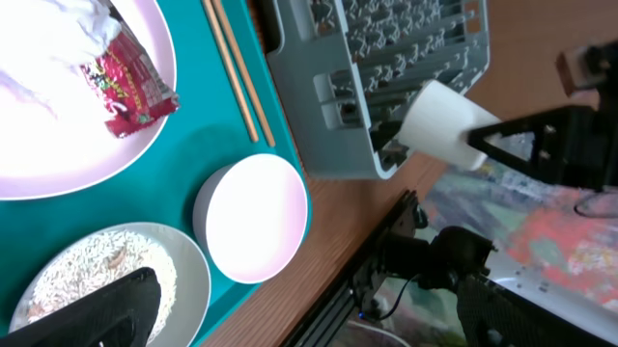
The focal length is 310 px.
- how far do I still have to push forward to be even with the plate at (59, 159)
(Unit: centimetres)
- Roughly 12.3 cm
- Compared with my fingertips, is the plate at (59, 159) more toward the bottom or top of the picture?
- Top
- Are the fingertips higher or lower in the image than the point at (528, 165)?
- Lower
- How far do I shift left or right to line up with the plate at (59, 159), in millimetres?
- Left 171 mm
